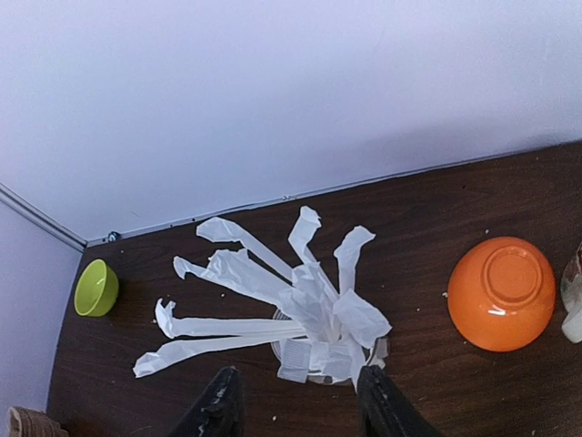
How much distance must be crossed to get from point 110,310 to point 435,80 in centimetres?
62.8

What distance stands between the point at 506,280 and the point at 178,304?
1.383 ft

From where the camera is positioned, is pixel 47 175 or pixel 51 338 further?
pixel 51 338

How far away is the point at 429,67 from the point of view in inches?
10.44

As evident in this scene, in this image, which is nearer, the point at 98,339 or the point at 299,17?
the point at 299,17

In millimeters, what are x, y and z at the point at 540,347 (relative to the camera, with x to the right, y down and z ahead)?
(234, 125, 211)

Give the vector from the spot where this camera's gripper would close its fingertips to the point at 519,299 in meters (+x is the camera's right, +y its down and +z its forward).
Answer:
(0.185, 0.015, 0.112)

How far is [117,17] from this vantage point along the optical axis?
232 mm

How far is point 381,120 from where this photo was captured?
331mm

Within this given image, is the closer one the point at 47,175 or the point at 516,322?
the point at 516,322

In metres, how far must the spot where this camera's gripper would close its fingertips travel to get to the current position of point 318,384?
0.235

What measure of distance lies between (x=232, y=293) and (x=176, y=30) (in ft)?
1.065

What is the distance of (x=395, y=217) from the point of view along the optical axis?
0.357m

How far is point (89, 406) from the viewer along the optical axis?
39.6cm

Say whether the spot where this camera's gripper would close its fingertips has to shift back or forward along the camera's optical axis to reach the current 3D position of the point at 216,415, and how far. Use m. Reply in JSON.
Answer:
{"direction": "back", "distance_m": 0.027}

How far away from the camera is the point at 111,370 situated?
41.7 centimetres

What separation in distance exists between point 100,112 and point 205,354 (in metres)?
0.351

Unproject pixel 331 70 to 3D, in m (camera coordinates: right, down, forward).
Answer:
(0.036, -0.146, 0.285)

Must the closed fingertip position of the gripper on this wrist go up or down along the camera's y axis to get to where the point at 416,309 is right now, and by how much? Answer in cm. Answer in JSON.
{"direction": "down", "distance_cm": 4.0}

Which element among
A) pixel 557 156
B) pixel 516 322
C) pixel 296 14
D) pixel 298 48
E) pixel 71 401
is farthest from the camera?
pixel 71 401

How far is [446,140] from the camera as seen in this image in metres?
0.341

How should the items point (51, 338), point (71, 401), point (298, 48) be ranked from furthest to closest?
point (51, 338) > point (71, 401) > point (298, 48)

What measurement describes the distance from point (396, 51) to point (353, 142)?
13.1 cm

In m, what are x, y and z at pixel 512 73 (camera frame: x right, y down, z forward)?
(0.229, -0.151, 0.246)

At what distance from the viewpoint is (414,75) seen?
275 millimetres

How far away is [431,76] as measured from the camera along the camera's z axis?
0.273m

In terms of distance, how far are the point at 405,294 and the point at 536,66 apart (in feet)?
0.948
